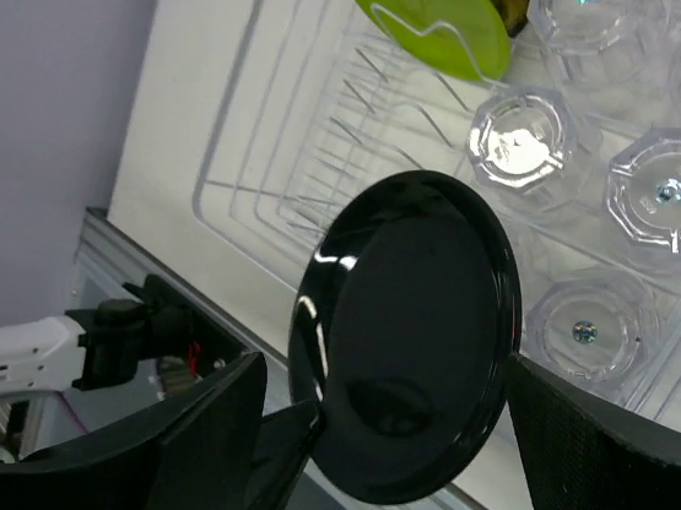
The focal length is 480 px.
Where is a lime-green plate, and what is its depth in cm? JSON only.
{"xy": [421, 5], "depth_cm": 33.2}
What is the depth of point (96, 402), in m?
0.756
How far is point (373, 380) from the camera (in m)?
0.239
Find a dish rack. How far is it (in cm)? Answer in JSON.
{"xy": [369, 115], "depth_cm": 47.2}
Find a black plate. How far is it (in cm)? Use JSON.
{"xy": [407, 314], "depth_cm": 22.8}
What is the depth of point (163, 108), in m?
0.646
